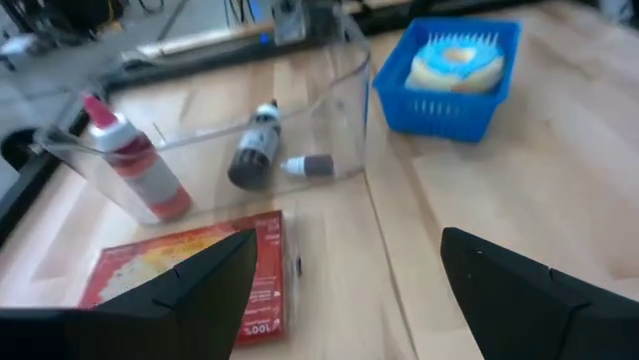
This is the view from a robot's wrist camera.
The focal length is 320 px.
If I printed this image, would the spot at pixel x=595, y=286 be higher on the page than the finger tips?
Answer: no
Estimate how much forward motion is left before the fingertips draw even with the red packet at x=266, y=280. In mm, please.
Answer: 88 millimeters
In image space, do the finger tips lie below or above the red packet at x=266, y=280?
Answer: above
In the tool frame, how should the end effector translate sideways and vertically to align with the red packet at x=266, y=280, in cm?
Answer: 4.9 centimeters to the left, 8.2 centimeters down
